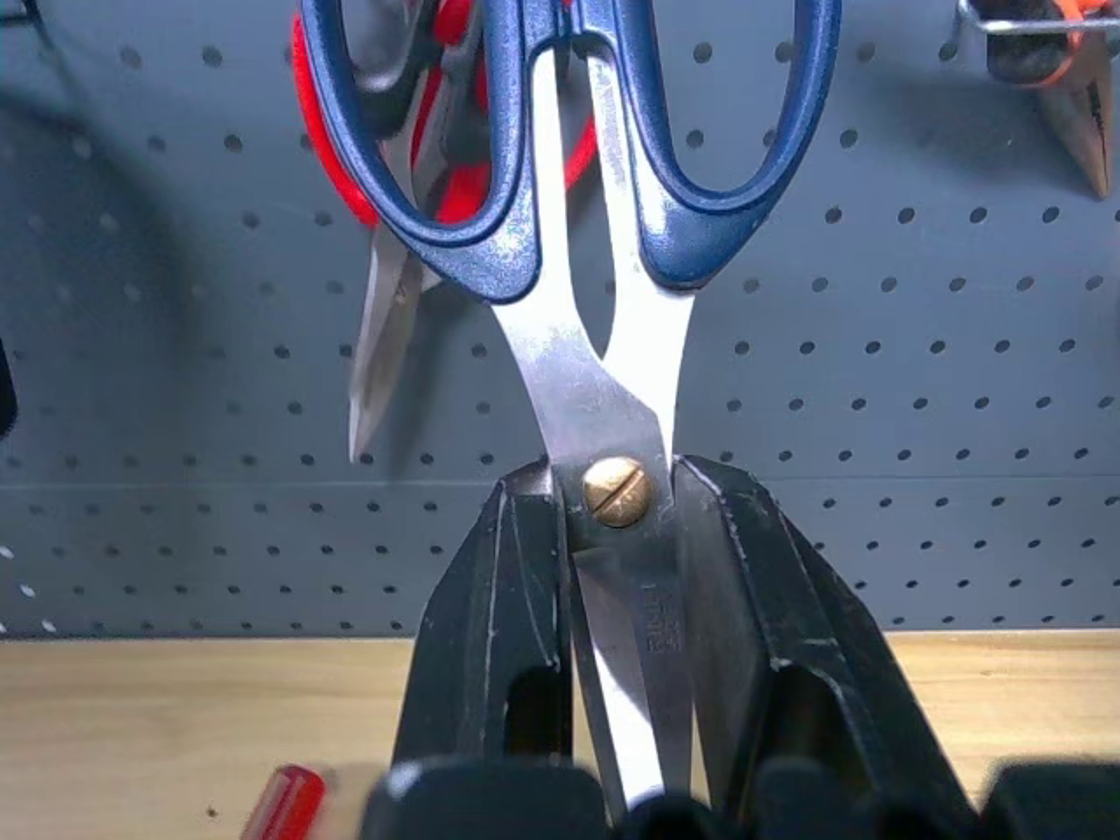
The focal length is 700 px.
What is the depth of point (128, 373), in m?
0.281
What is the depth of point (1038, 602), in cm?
34.9
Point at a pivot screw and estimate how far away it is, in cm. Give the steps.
Location: (615, 494)
Endpoints: (617, 457), (617, 527)
Span in pixels = 527 - 457 = 70 px
Physical span ≈ 1.0 cm
Depth = focal length · physical span / span in pixels = 700 · 1.0 / 70 = 10.0 cm
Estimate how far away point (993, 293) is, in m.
0.264
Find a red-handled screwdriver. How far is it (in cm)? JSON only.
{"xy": [282, 802], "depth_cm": 25.5}
